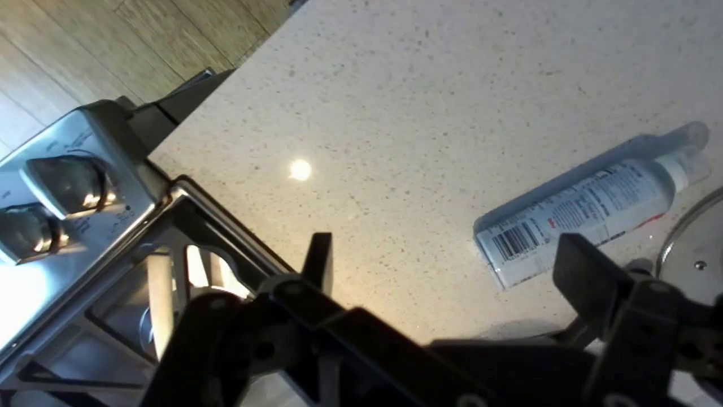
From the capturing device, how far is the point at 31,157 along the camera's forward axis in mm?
364

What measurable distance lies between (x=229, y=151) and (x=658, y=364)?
0.341m

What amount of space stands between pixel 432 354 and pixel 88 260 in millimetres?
390

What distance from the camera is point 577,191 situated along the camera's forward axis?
35.5 centimetres

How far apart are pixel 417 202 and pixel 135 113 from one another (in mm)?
284

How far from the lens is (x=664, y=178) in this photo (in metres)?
0.333

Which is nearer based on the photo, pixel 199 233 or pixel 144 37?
pixel 199 233

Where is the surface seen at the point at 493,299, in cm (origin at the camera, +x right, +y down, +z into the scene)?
(13.6, 10.0, 43.6)

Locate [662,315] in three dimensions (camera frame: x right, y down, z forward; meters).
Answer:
(0.071, 0.026, 0.099)

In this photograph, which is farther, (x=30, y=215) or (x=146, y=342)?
(x=146, y=342)

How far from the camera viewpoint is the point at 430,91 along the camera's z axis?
0.345 meters

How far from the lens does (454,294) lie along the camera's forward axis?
0.432 m

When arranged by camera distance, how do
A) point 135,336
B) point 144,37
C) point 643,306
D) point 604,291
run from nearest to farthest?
point 643,306, point 604,291, point 135,336, point 144,37

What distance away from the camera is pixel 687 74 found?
34.7cm

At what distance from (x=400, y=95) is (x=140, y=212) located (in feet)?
0.794

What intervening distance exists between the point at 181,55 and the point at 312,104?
3.548 ft

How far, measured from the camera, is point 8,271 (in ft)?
1.266

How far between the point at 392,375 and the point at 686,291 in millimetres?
485

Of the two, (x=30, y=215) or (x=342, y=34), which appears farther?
(x=30, y=215)

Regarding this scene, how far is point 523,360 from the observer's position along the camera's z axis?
0.296 feet

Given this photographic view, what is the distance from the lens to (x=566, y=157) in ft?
1.228

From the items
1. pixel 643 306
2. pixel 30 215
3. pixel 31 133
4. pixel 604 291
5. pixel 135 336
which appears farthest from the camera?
pixel 31 133

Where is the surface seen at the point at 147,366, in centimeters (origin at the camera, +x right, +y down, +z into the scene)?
(-22.1, 16.4, 42.1)
